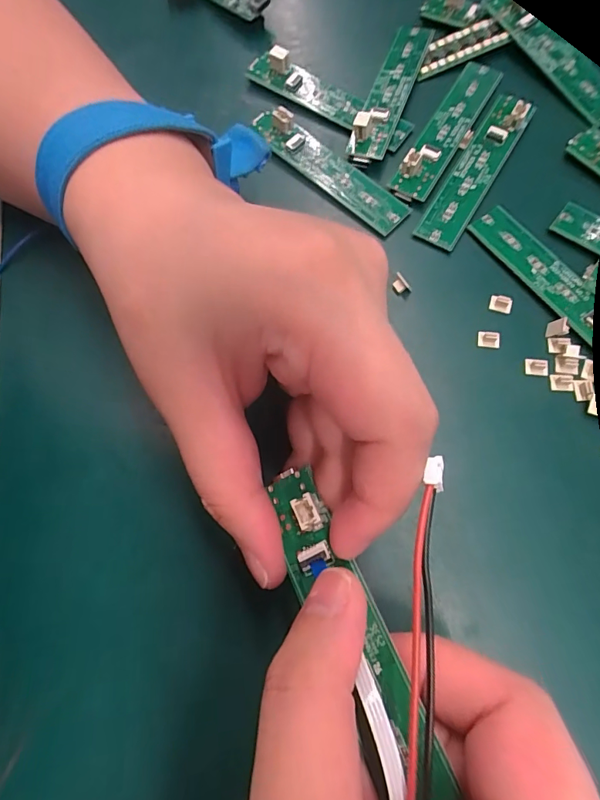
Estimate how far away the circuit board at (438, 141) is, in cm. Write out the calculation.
Edge pixels: (486, 66), (402, 198)
Physical span: about 6.8 cm
Apparent span = sqrt((486 - 402)^2 + (198 - 66)^2) = 156 px
Focal length: about 450 px
Distance from the camera = focal length * physical span / apparent span = 450 * 6.8 / 156 = 19.6 cm
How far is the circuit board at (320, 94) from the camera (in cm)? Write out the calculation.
Edge pixels: (256, 58), (403, 142)
Physical span: about 7.6 cm
Apparent span = sqrt((403 - 256)^2 + (142 - 58)^2) = 169 px
Distance from the camera = focal length * physical span / apparent span = 450 * 7.6 / 169 = 20.2 cm
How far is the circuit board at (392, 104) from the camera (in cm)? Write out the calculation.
Edge pixels: (415, 26), (358, 165)
Physical span: about 6.7 cm
Apparent span = sqrt((415 - 358)^2 + (165 - 26)^2) = 150 px
Distance from the camera = focal length * physical span / apparent span = 450 * 6.7 / 150 = 20.1 cm
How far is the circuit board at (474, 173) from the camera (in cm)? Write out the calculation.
Edge pixels: (520, 98), (430, 244)
Physical span: about 7.1 cm
Apparent span = sqrt((520 - 430)^2 + (244 - 98)^2) = 172 px
Distance from the camera = focal length * physical span / apparent span = 450 * 7.1 / 172 = 18.6 cm
